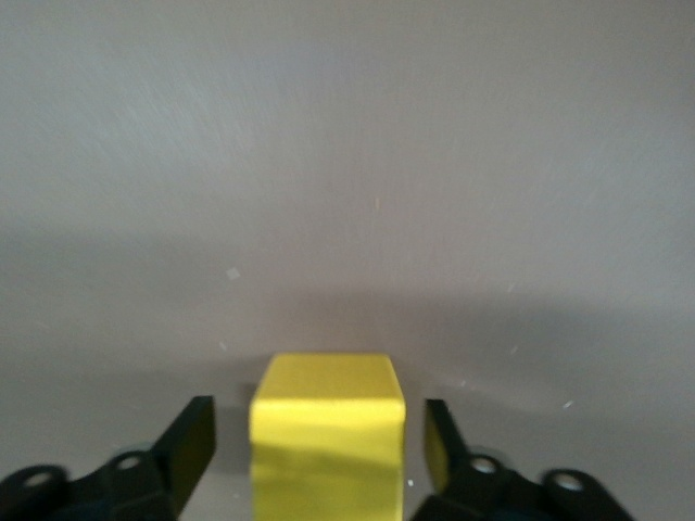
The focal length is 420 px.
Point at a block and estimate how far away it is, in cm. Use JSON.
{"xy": [327, 422], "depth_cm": 13.0}
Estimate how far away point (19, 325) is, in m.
0.18
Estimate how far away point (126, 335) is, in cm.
17.9
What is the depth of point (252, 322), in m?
0.18
